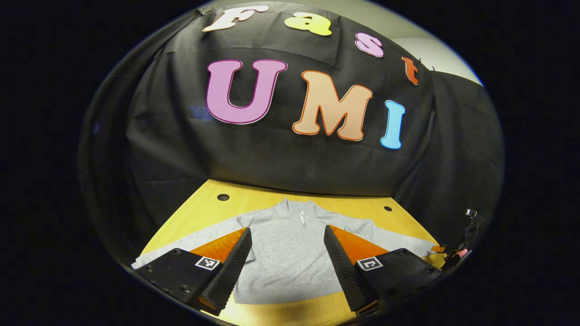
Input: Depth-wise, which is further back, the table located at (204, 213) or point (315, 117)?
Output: Point (315, 117).
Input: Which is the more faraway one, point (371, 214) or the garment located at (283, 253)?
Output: Point (371, 214).
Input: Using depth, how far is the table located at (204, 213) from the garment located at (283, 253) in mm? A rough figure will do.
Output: 314 mm.
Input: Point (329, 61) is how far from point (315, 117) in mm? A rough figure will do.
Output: 284 mm.
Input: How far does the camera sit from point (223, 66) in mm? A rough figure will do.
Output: 391 mm.
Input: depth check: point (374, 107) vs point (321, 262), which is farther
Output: Point (374, 107).
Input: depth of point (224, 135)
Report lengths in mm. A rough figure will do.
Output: 537 mm.
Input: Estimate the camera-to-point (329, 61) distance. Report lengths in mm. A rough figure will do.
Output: 418 mm.
